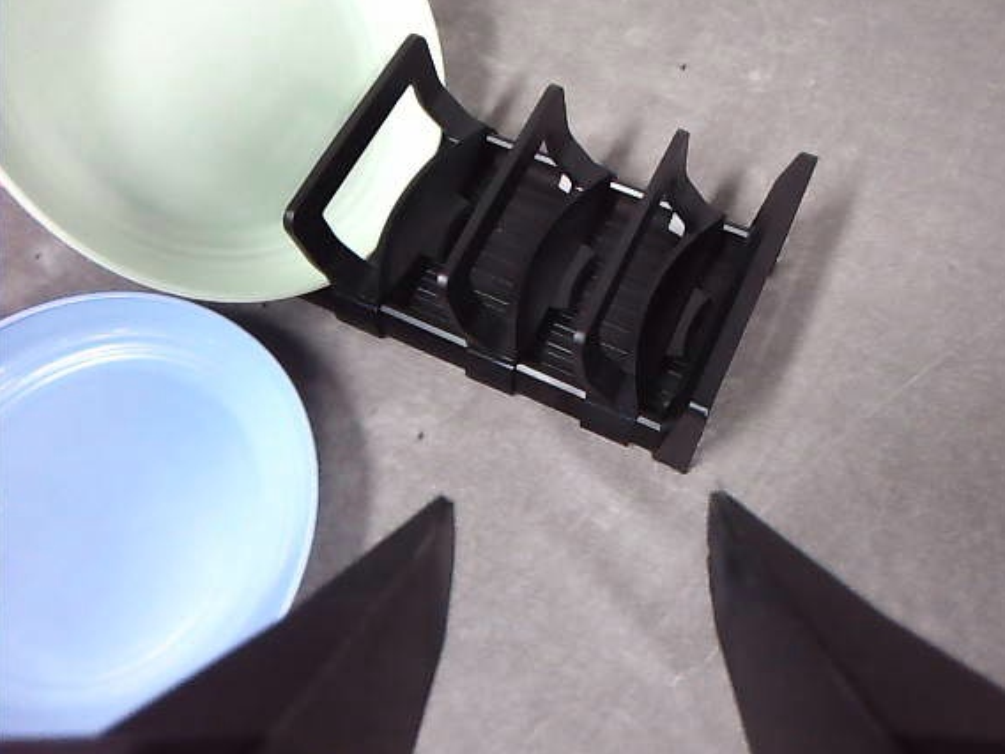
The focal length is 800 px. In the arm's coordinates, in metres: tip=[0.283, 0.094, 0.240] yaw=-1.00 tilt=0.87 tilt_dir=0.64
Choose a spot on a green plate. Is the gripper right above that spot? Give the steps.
Green plate: pixel (193, 85)
Going straight down, the gripper lands at: (615, 670)
Gap right in the image ≈ -0.172 m
Gap up in the image ≈ 0.216 m
Image right, in the arm's axes = (cos(yaw), sin(yaw)) = (cos(-1.00), sin(-1.00)) = (0.540, -0.841)
Image up, in the arm's axes = (-sin(yaw), cos(yaw)) = (0.841, 0.540)
Move = gap right × image right + gap up × image up = -0.172 × (0.540, -0.841) + 0.216 × (0.841, 0.540) = (0.089, 0.261) m
Goal = tip + move = (0.283, 0.094) + (0.089, 0.261) = (0.372, 0.355) m
Distance to move = √(0.089² + 0.261²) = 0.276 m
Lined up (within 0.02 m)? 0.276 ≥ 0.02, so no
